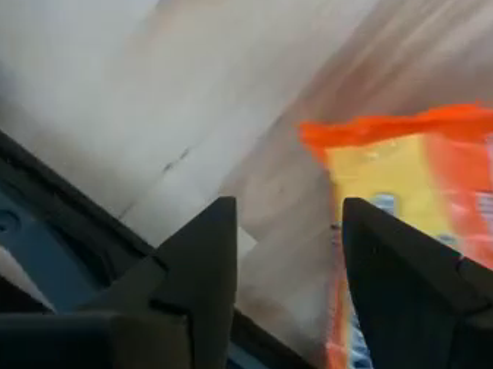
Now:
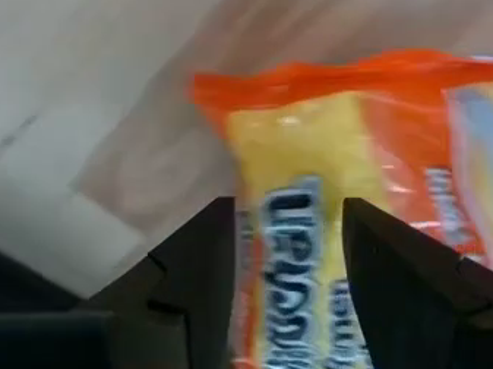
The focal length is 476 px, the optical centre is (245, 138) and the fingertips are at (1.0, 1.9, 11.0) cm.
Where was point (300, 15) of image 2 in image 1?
[376, 81]
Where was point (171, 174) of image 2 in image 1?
[280, 194]
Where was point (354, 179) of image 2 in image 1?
[421, 200]
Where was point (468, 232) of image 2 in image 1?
out of view
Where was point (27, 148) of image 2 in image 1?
[180, 172]
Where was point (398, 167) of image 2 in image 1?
[454, 191]
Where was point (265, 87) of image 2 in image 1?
[351, 131]
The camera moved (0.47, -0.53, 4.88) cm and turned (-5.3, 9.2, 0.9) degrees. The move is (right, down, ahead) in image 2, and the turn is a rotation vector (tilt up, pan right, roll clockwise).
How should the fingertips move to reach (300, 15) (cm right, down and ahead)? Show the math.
Same point in image 1: (376, 81)
Lens distortion: small
Corrected for the turn = (376, 81) rotated by (5.3, -9.2, -0.9) degrees = (297, 37)
Shift in y = 37 - 15 = 22 px
Pixels from centre = 37 - 138 = -101 px
Depth = (focal length * move down - pixels from centre * move ahead) / shift = (476 * (-0.53) - (-101) * 4.88) / 22 = (-252.28 - (-492.88)) / 22 = 240.6 / 22 = 10.9 cm
Right of the camera = (x - centre x) * depth / focal length = (300 - 245) * 10.9 / 476 = 1.3 cm
Down from the camera = (y - centre y) * depth / focal length = (15 - 138) * 10.9 / 476 = -2.8 cm
Offset = (right, down, depth) - fingertips = (1.3, -2.8, 10.9) - (1.0, 1.9, 11.0) = (0.3, -4.7, -0.1) cm
Between the fingers? no
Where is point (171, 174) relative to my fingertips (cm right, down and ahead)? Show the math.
Same point in image 1: (280, 194)
Lens distortion: small
Corrected for the turn = (280, 194) rotated by (5.3, -9.2, -0.9) degrees = (204, 150)
Shift in x = 204 - 171 = 33 px
Pixels from centre = 204 - 245 = -41 px
Depth = (focal length * move right - pixels from centre * move ahead) / shift = (476 * 0.47 - (-41) * 4.88) / 33 = (223.72 - (-200.08)) / 33 = 423.8 / 33 = 12.8 cm
Right of the camera = (x - centre x) * depth / focal length = (171 - 245) * 12.8 / 476 = -2.0 cm
Down from the camera = (y - centre y) * depth / focal length = (174 - 138) * 12.8 / 476 = 1.0 cm
Offset = (right, down, depth) - fingertips = (-2.0, 1.0, 12.8) - (1.0, 1.9, 11.0) = (-3.0, -0.9, 1.8) cm
Between the fingers? no
